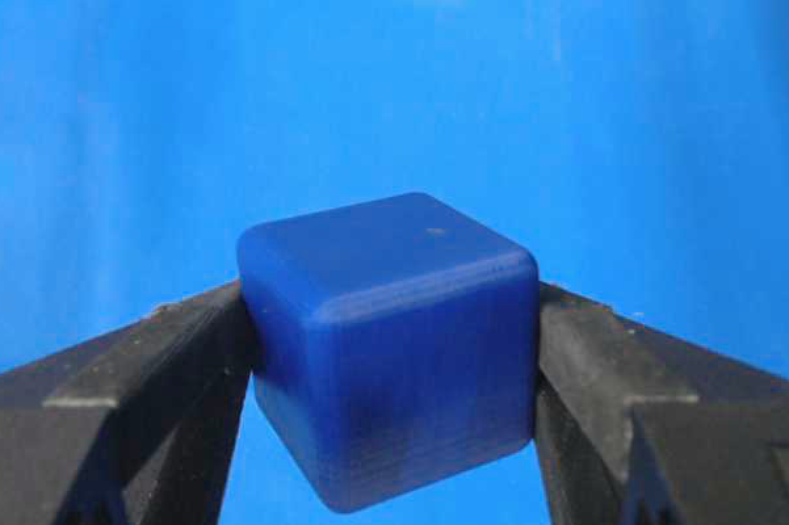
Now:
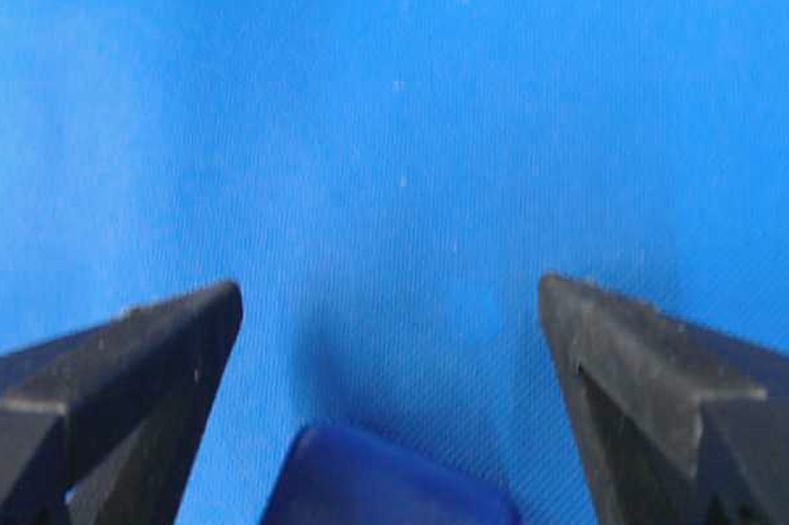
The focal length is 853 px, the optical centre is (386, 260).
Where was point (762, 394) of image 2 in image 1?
on the gripper
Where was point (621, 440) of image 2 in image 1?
on the gripper
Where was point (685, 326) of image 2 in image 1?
on the gripper
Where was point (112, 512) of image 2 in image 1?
on the gripper
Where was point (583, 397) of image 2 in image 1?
on the gripper
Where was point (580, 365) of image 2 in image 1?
on the gripper
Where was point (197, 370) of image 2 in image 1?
on the gripper
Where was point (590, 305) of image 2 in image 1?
on the gripper
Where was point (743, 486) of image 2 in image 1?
on the gripper
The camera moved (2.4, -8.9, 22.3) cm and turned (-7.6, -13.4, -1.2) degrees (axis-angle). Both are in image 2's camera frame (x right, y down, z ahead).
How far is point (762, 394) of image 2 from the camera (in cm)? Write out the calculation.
Match in image 1: it moves with the camera, so can't triangulate
Depth by eye: about 9.1 cm
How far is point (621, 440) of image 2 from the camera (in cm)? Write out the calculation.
Match in image 1: it moves with the camera, so can't triangulate
Depth by eye: about 12.5 cm
